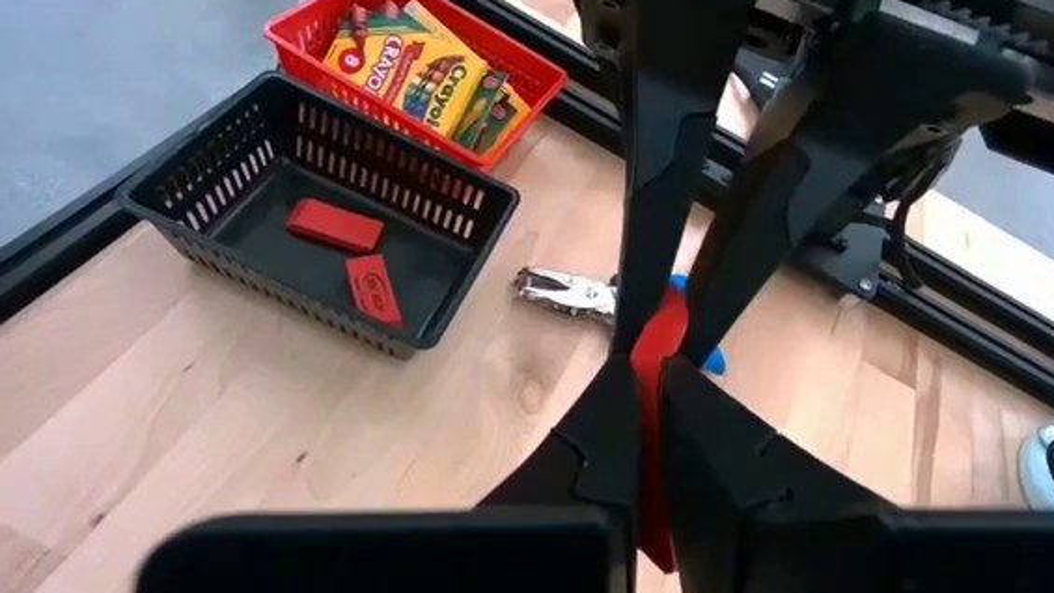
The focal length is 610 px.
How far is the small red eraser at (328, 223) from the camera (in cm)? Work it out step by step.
Real span ≈ 5.1 cm
Opposite edges: (291, 211), (378, 240)
Span in the image = √((378 - 291)² + (240 - 211)²) = 92 px
Distance = focal length · real span / span in the image = 610 · 5.1 / 92 = 33.8 cm
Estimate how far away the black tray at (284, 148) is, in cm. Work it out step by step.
Real span ≈ 11.1 cm
Opposite edges: (271, 295), (359, 114)
Span in the image = √((359 - 271)² + (295 - 114)²) = 201 px
Distance = focal length · real span / span in the image = 610 · 11.1 / 201 = 33.7 cm
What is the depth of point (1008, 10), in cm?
11.1
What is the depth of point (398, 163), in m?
0.35
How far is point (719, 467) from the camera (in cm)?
6.8
